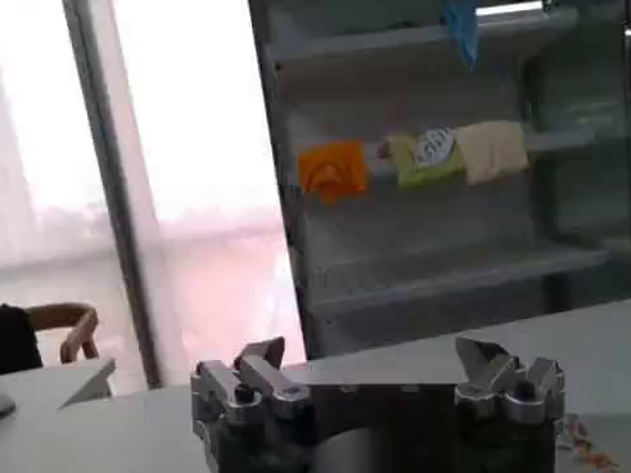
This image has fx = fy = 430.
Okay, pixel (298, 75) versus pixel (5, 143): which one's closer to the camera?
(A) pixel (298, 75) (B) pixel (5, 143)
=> (A) pixel (298, 75)
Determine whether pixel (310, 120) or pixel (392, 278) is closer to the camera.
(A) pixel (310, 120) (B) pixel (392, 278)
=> (B) pixel (392, 278)
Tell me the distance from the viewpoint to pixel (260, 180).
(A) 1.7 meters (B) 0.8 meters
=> (A) 1.7 meters
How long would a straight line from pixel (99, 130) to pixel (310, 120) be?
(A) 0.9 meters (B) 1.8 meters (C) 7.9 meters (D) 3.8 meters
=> (A) 0.9 meters
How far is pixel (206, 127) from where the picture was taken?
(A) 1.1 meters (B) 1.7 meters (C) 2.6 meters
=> (B) 1.7 meters
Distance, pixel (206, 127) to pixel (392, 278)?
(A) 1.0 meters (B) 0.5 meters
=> (A) 1.0 meters
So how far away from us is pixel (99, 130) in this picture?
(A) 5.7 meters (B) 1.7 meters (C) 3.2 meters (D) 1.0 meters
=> (B) 1.7 meters
